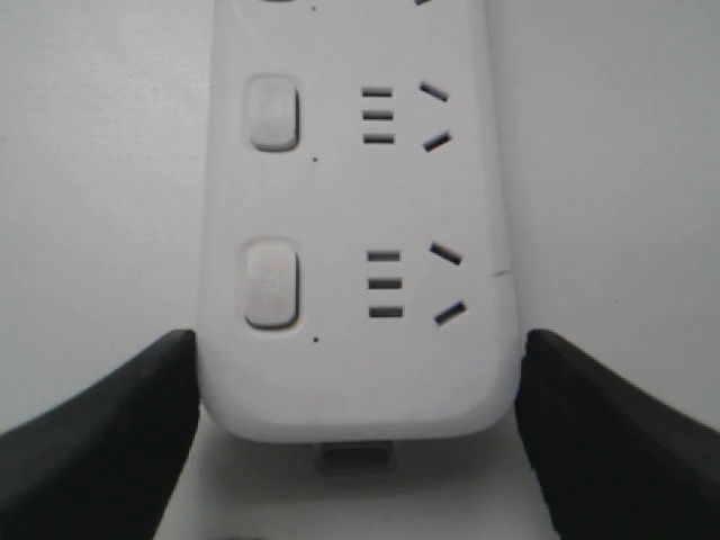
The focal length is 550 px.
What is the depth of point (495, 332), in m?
0.123
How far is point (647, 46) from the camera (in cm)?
18.9
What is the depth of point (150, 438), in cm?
9.7
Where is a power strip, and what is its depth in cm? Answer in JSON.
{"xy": [360, 372], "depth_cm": 11.8}
